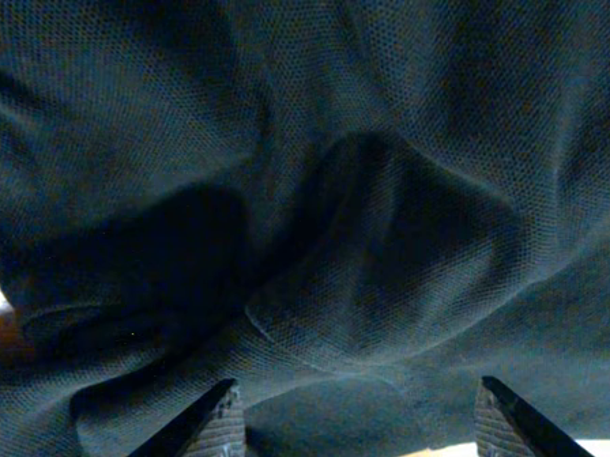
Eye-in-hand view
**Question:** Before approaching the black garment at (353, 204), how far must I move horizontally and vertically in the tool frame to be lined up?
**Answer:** Shift 0.1cm to the left and 3.5cm up.

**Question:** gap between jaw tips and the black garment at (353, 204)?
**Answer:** About 4.5cm straight-line.

